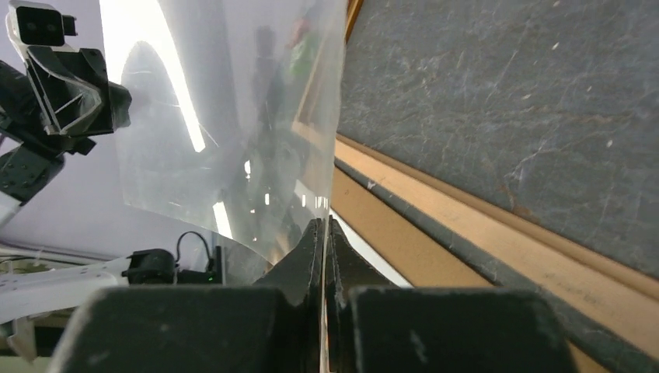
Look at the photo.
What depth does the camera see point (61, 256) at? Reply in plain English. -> That's 810 mm.
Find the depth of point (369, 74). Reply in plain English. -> Roughly 336 mm.
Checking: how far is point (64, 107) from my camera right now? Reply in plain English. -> 370 mm from the camera.
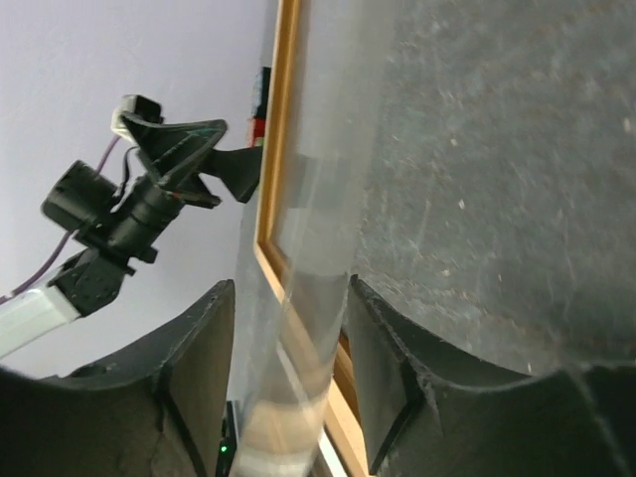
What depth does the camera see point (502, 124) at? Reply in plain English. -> That's 147 mm.
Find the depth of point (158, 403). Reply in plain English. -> Roughly 65 mm.
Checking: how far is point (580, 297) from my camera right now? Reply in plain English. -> 115 mm from the camera.
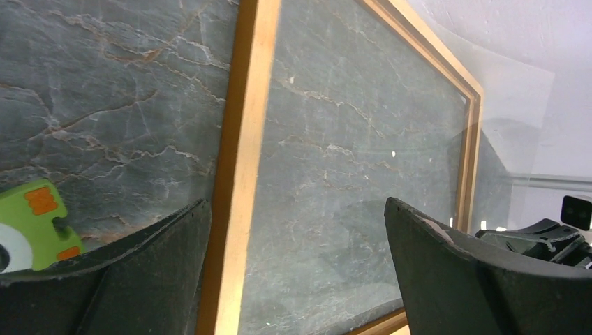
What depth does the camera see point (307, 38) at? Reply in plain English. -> That's 220 mm.
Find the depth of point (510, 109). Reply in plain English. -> Roughly 514 mm.
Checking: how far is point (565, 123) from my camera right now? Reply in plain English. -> 515 mm from the camera.
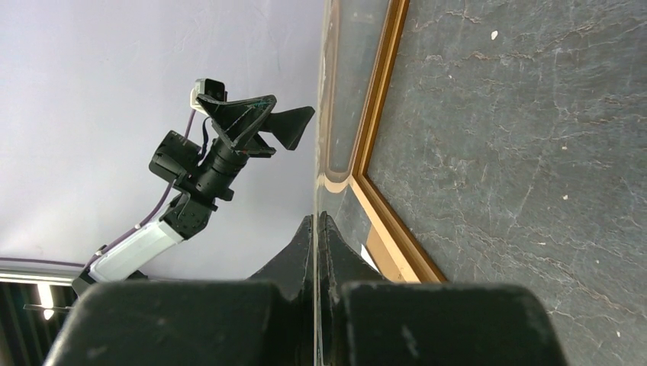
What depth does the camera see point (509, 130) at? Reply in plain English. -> That's 211 mm.
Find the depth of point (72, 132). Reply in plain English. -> Roughly 781 mm.
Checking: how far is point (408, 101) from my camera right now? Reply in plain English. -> 370 mm from the camera.
